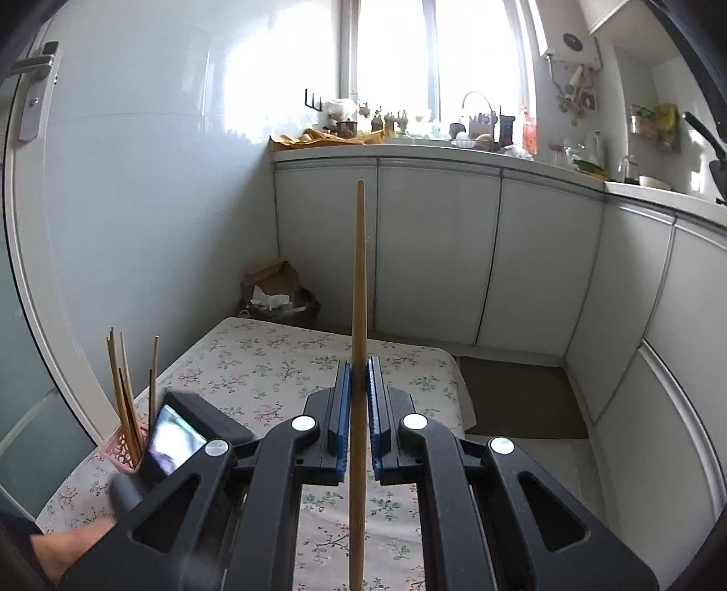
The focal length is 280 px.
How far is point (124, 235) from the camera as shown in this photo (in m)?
0.452

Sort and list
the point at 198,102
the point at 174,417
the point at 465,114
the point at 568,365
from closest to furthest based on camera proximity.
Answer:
the point at 174,417 → the point at 198,102 → the point at 568,365 → the point at 465,114

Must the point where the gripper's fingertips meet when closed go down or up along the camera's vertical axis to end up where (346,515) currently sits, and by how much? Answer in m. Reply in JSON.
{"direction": "down", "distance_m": 0.236}

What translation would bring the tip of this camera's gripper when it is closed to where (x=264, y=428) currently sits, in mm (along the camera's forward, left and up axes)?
(277, 156, -172)

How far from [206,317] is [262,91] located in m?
0.815

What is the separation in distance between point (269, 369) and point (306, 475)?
51.6 cm

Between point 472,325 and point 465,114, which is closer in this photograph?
point 472,325

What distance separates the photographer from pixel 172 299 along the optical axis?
62.6 cm

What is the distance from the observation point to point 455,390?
501 millimetres

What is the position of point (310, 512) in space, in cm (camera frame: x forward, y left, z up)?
(28.1, 6.2, -27.1)

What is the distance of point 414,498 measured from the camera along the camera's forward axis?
11.82 inches

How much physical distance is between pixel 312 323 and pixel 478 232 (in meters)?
0.610

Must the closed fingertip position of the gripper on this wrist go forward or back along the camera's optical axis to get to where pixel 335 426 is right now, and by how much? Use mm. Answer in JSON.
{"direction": "back", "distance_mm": 53}

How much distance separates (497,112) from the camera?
1089mm

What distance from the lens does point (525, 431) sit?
710 millimetres

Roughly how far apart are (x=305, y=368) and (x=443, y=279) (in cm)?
59.6

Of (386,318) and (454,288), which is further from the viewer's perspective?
(386,318)

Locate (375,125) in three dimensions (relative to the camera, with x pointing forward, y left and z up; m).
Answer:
(1.283, -0.090, 0.938)

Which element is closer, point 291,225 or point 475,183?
point 475,183

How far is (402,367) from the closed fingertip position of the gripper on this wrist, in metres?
0.440

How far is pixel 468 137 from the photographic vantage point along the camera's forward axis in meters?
1.069

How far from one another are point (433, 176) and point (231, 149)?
64.6 centimetres

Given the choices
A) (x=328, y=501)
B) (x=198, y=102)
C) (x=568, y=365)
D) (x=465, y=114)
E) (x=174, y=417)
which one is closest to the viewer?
(x=174, y=417)

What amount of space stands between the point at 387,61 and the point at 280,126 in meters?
0.897

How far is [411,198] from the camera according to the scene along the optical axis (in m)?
0.858

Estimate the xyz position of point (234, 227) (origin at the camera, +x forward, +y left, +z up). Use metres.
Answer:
(0.822, 0.404, 0.239)

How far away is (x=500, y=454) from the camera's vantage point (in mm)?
61
